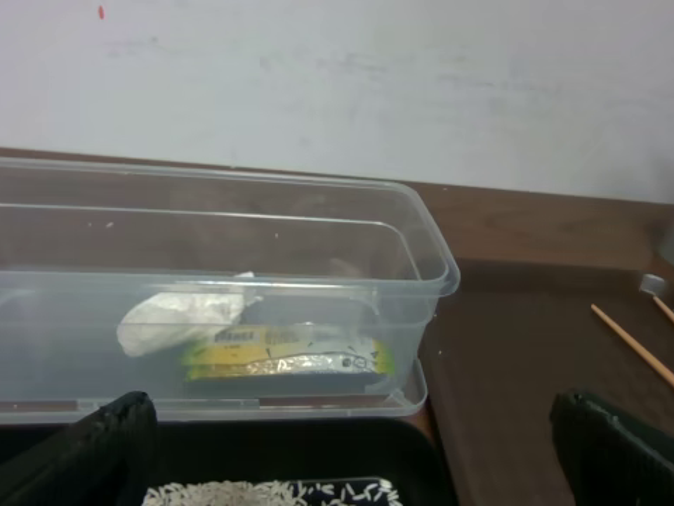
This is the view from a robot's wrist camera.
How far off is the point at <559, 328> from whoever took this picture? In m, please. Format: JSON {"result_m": 0.384}
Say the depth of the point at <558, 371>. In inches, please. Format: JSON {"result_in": 13.4}
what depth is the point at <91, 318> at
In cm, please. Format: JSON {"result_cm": 24.1}
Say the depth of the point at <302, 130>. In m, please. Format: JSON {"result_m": 0.580}
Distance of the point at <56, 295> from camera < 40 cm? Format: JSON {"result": true}
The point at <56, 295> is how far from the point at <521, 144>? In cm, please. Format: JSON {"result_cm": 56.4}
